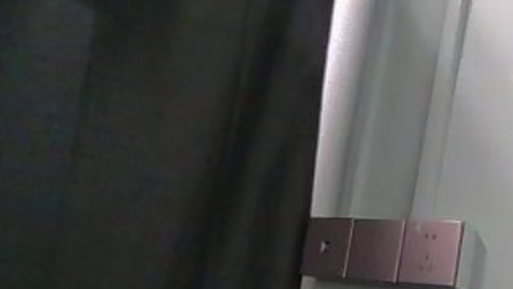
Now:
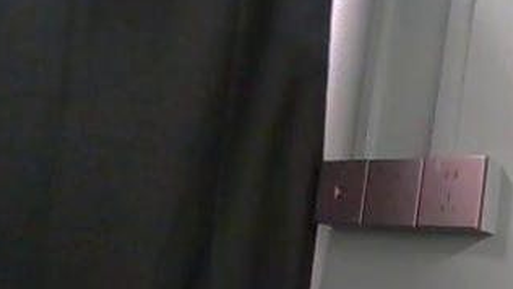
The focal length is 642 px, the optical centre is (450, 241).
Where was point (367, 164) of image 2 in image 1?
[352, 222]
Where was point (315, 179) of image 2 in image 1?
[303, 233]
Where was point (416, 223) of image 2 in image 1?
[396, 278]
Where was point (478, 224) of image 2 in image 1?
[453, 282]
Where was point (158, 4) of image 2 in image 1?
[167, 70]
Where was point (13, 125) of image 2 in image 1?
[29, 178]
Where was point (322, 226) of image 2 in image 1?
[306, 278]
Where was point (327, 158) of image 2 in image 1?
[314, 215]
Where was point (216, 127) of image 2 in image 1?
[214, 183]
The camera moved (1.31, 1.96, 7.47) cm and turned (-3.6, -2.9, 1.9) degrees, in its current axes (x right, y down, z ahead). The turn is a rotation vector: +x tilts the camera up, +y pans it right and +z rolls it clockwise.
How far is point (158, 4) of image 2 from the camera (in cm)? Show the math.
In image 1: (167, 70)
Lens distortion: small
Without the rotation = (167, 70) rotated by (3.6, 2.9, -1.9) degrees = (194, 39)
Parallax in x = 194 - 158 = 36 px
Pixels from centre = 194 - 450 = -256 px
Depth = (focal length * move right - pixels from centre * move ahead) / parallax = (642 * 1.31 - (-256) * 7.47) / 36 = (841.02 - (-1912.32)) / 36 = 2753.34 / 36 = 76.5 cm
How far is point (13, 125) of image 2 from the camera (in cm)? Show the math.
In image 1: (29, 178)
Lens distortion: too large to triangulate
Depth ≈ 66.8 cm
